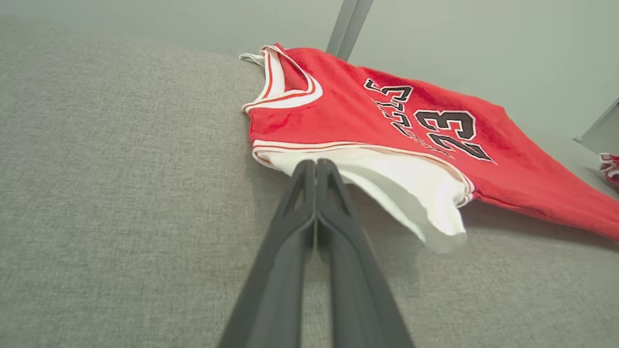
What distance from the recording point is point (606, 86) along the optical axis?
98.1 centimetres

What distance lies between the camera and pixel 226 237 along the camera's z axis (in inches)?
7.53

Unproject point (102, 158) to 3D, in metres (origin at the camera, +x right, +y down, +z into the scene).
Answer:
(-0.136, -0.010, 0.202)

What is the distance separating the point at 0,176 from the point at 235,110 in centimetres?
16.9

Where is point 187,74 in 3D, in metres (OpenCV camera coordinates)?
(-0.124, -0.101, 0.312)

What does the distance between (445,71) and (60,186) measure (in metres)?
0.88

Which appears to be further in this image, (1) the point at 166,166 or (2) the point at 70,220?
(1) the point at 166,166

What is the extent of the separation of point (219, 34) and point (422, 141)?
0.51 m

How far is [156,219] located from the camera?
0.18 metres

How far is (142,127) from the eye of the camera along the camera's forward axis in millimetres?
234

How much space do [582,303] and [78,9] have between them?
2.801 feet

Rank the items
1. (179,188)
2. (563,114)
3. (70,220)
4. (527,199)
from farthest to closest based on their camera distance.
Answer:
(563,114) > (527,199) > (179,188) > (70,220)

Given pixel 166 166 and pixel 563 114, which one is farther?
pixel 563 114

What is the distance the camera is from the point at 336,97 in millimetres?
332

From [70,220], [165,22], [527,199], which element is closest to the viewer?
[70,220]

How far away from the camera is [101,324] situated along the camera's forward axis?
0.466ft

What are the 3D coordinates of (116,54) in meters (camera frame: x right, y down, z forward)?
(-0.197, -0.122, 0.306)

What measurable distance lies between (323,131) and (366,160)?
74mm

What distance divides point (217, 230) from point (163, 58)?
0.23 m

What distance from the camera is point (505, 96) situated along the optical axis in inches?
36.88

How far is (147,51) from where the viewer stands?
333 millimetres

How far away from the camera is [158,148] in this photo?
0.22 meters

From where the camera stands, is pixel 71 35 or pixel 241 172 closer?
pixel 241 172
